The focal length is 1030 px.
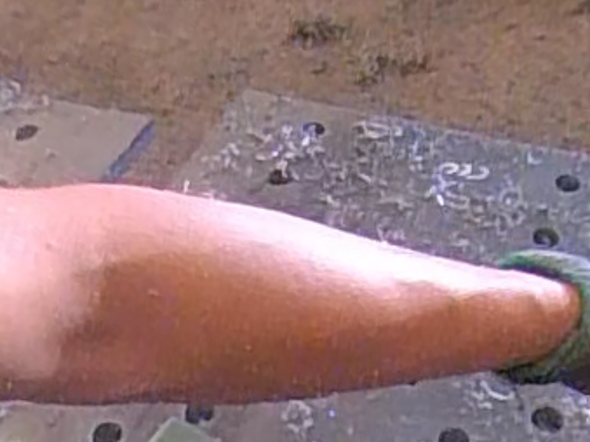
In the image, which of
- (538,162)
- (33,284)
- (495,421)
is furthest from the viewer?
(538,162)

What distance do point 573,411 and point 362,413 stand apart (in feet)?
0.541

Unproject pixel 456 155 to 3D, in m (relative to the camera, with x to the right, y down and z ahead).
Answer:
(0.160, -0.064, 1.012)

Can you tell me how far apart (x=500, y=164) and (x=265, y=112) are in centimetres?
26.3

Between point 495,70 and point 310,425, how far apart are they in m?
1.876

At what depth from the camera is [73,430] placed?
2.758 ft

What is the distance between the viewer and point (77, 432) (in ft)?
2.757

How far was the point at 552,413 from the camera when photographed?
79.2 centimetres

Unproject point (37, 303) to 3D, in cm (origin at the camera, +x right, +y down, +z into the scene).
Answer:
(-8.0, 2.6, 32.2)

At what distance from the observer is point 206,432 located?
81.1cm

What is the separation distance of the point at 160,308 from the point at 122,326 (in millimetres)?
14

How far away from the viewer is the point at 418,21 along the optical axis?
2.597 meters

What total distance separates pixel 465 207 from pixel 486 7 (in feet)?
5.451

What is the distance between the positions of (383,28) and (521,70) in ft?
1.197

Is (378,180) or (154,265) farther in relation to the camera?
(378,180)

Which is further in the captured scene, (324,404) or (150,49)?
(150,49)

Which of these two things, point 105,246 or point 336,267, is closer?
point 105,246

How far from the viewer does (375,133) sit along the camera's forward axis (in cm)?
107.2

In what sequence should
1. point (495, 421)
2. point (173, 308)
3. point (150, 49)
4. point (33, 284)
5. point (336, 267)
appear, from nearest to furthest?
1. point (33, 284)
2. point (173, 308)
3. point (336, 267)
4. point (495, 421)
5. point (150, 49)

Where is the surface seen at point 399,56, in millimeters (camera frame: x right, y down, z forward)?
(256, -403, 2524)

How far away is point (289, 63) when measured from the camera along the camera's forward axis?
104.47 inches

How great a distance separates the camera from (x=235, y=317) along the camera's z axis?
0.366 m

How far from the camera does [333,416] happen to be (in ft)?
2.660
